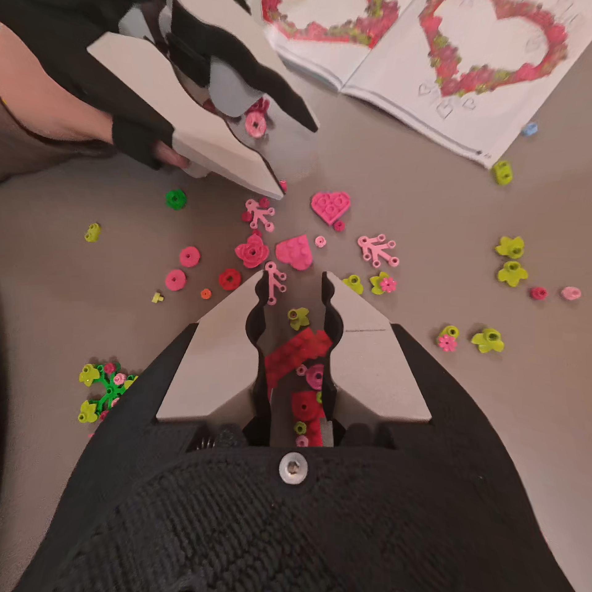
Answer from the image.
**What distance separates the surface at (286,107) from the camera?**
0.156 metres

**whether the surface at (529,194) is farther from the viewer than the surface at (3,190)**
No

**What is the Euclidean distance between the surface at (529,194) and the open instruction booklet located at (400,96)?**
0.111 metres

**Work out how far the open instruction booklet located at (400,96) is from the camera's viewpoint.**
0.180 metres

